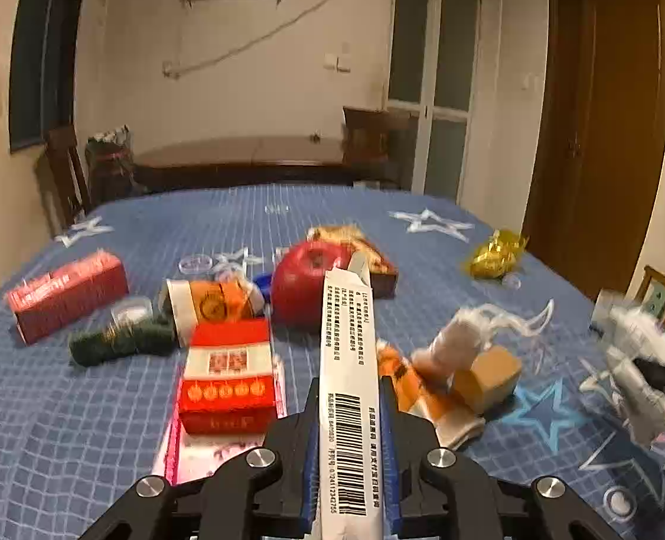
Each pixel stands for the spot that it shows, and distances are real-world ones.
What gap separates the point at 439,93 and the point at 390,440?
8.268 ft

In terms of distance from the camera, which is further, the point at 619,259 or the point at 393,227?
the point at 619,259

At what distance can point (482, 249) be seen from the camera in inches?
16.40

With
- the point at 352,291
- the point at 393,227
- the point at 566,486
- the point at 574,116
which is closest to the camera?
the point at 566,486

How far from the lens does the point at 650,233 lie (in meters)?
1.056

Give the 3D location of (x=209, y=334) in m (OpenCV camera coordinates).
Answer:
(-0.082, 0.041, 0.229)

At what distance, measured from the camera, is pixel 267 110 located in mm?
2037

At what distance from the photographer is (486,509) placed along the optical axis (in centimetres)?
5.7

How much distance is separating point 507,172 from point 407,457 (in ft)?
7.897

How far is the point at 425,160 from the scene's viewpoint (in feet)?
7.736

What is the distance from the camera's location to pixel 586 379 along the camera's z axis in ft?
0.784

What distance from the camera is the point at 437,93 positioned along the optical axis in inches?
85.29

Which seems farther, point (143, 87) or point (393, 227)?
point (143, 87)

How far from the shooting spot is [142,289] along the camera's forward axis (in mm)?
343

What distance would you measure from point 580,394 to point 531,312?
0.411 feet

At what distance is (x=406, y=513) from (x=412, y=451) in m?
0.019

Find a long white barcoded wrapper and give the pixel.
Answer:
(349, 366)

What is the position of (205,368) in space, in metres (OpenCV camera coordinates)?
(-0.075, 0.056, 0.197)
